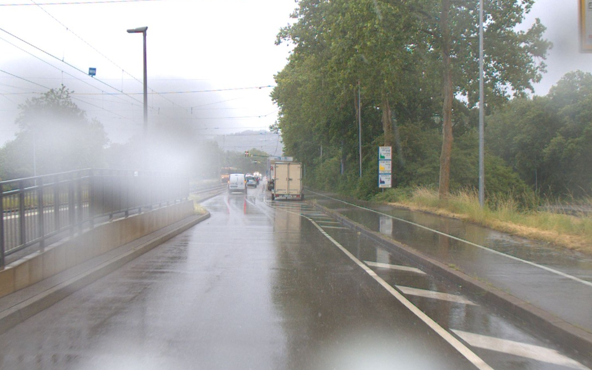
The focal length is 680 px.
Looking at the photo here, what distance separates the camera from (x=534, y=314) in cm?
777

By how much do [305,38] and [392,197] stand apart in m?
18.5

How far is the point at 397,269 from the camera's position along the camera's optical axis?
128 feet

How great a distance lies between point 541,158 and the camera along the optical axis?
45.5ft

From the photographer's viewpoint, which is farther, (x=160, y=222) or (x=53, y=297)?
(x=160, y=222)

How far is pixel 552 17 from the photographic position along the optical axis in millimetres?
13705

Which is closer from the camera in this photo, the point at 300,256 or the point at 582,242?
the point at 582,242

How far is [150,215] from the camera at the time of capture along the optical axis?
16.6 meters

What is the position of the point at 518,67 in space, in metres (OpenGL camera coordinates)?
(4.71, 2.36, -14.53)

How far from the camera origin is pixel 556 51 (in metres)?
14.4

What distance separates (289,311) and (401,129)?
32768mm

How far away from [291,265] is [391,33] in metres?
25.4

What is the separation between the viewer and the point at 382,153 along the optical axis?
129ft

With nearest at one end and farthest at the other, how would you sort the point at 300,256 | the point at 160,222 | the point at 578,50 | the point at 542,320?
the point at 542,320 < the point at 578,50 < the point at 160,222 < the point at 300,256

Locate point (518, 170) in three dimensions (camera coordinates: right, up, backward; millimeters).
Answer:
(14788, 892, -45656)

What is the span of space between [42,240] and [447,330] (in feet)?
18.2

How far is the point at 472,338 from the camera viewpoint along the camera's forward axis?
262 inches

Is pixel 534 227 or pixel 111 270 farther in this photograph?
pixel 534 227

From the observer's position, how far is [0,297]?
7473 millimetres

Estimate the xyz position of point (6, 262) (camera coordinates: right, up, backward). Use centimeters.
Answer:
(-346, -89, -807)

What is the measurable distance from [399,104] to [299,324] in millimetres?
38798

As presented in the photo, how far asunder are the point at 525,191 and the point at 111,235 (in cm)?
3306

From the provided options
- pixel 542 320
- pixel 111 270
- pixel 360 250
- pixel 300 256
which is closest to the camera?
pixel 542 320
